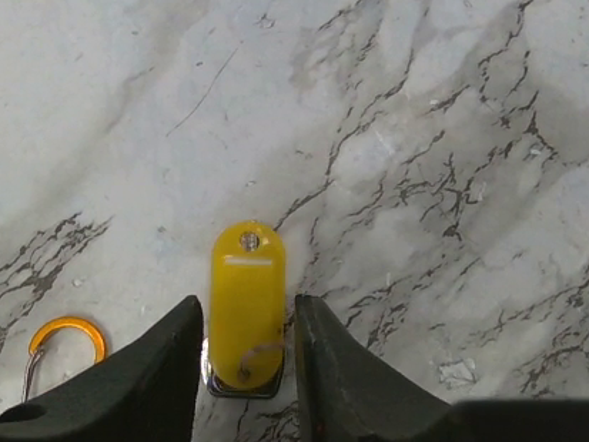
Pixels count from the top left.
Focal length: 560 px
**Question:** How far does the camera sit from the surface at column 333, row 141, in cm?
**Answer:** 17.5cm, roughly.

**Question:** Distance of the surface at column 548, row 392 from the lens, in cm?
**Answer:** That's 17.0cm.

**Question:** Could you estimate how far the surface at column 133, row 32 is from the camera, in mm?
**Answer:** About 176mm from the camera.

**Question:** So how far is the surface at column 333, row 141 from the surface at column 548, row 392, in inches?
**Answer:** Estimated: 4.0in.

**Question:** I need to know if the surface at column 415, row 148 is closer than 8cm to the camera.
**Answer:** no

